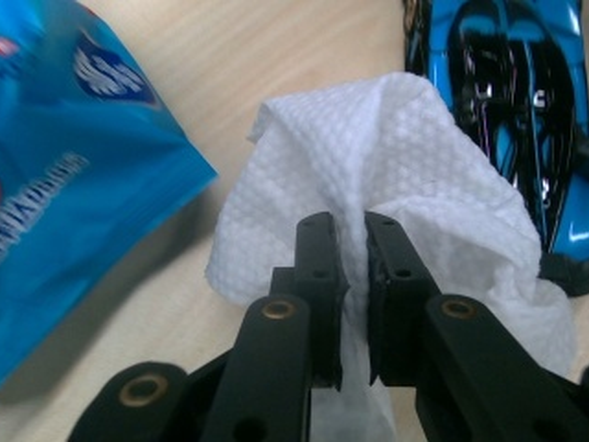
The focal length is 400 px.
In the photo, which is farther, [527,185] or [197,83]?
[197,83]

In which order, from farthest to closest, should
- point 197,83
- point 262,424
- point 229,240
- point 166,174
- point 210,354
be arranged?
point 197,83 > point 210,354 > point 166,174 > point 229,240 > point 262,424

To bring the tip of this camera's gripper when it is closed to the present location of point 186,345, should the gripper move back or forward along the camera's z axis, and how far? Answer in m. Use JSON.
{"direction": "forward", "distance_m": 0.028}

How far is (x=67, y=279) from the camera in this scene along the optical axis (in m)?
0.119

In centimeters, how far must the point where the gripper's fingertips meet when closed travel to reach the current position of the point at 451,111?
6.9

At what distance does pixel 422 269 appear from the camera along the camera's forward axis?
0.070 m

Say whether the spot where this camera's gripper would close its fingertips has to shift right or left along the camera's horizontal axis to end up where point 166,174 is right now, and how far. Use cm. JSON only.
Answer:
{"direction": "left", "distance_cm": 5.2}

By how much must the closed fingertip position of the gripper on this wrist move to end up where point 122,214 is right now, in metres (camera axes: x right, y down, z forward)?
(-0.065, -0.008, 0.006)

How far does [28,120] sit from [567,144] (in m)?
0.160

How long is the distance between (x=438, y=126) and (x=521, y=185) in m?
0.062

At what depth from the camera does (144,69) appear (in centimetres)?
16.8

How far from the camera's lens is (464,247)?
0.269 feet

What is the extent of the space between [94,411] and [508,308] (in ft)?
0.248

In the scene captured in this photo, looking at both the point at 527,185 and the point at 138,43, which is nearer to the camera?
the point at 527,185

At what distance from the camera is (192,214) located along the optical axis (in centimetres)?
15.3

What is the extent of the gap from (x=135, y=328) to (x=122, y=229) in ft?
0.135

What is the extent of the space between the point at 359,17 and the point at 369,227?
134 millimetres

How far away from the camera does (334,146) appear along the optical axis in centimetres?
8.3

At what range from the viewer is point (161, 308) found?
0.471 feet

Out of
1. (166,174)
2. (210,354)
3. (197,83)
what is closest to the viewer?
(166,174)

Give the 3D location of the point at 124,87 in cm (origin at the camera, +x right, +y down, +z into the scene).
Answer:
(-5.6, -4.4, 13.2)

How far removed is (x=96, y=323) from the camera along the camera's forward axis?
14.2cm

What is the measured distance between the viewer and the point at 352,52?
6.84 inches

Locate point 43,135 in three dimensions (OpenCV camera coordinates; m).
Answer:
(-0.061, -0.021, 0.098)

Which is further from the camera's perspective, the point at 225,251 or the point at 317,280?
the point at 225,251

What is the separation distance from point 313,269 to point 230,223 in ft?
0.110

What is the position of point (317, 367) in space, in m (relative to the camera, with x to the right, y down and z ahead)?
(0.004, 0.027, 0.073)
